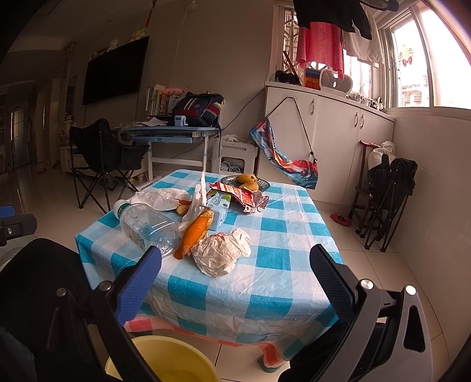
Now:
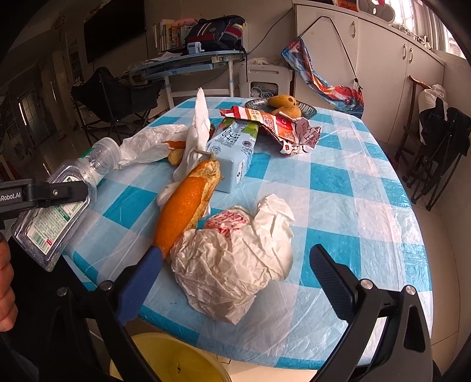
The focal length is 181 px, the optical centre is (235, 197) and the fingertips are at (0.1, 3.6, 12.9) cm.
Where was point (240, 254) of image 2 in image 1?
[228, 243]
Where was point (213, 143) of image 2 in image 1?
[209, 202]
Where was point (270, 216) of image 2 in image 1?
[239, 234]
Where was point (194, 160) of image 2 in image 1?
[200, 210]
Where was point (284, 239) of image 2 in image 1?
[245, 243]
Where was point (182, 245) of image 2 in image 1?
[200, 244]
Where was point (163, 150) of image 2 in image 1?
[174, 204]
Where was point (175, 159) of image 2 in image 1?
[180, 211]
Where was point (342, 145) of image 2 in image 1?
[285, 206]
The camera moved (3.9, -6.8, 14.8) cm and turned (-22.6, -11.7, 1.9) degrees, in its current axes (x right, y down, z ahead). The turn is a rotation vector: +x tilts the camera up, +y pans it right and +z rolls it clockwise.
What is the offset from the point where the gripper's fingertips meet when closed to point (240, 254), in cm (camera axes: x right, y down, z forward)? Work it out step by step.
In image 1: (228, 243)
Lens distortion: small
Without the rotation = (228, 243) rotated by (22.6, 11.7, -1.9) degrees = (266, 170)
Parallax in y = 170 - 254 = -84 px
Pixels from centre = 170 - 197 = -27 px
Depth = (focal length * move down - pixels from centre * move ahead) / parallax = (181 * (-6.8) - (-27) * 14.8) / (-84) = (-1230.8 - (-399.6)) / (-84) = -831.2 / (-84) = 9.9 cm
Right of the camera = (x - centre x) * depth / focal length = (240 - 235) * 9.9 / 181 = 0.3 cm
Down from the camera = (y - centre y) * depth / focal length = (254 - 197) * 9.9 / 181 = 3.1 cm
From the fingertips = (right, down, depth) - fingertips = (0.3, 3.1, 9.9) - (0.1, 3.6, 12.9) = (0.2, -0.5, -3.0) cm
Would the fingertips close on that exact spot? maybe
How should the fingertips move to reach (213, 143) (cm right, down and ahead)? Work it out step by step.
In image 1: (209, 202)
Lens distortion: small
Without the rotation = (209, 202) rotated by (22.6, 11.7, -1.9) degrees = (245, 128)
Parallax in x = 245 - 213 = 32 px
Pixels from centre = 245 - 235 = 10 px
Depth = (focal length * move right - pixels from centre * move ahead) / parallax = (181 * 3.9 - 10 * 14.8) / 32 = (705.9 - 148) / 32 = 557.9 / 32 = 17.4 cm
Right of the camera = (x - centre x) * depth / focal length = (213 - 235) * 17.4 / 181 = -2.1 cm
Down from the camera = (y - centre y) * depth / focal length = (143 - 197) * 17.4 / 181 = -5.2 cm
From the fingertips = (right, down, depth) - fingertips = (-2.1, -5.2, 17.4) - (0.1, 3.6, 12.9) = (-2.2, -8.8, 4.5) cm
Would the fingertips close on that exact spot? no
